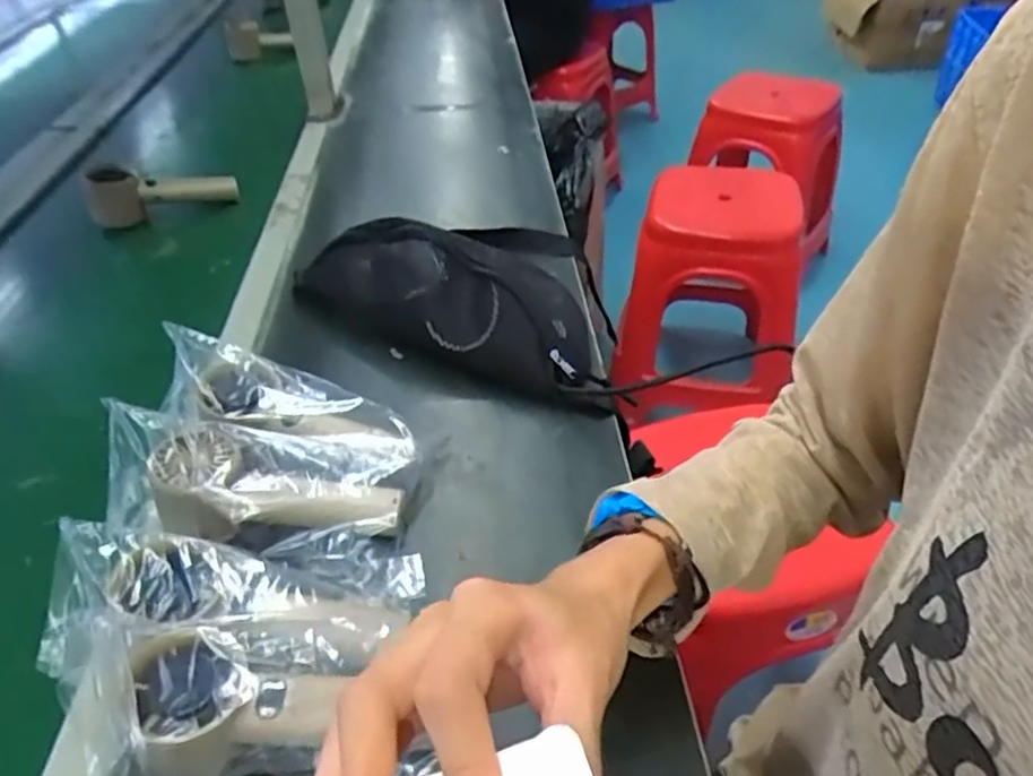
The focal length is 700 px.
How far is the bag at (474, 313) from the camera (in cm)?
62.7
